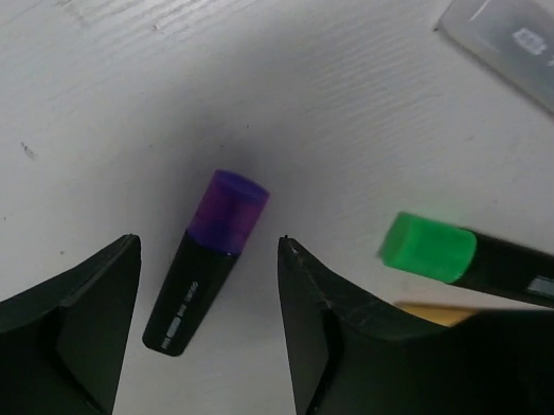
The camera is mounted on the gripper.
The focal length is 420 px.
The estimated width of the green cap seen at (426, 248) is 2.4 centimetres.
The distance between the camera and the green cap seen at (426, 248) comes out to 18.0 centimetres.
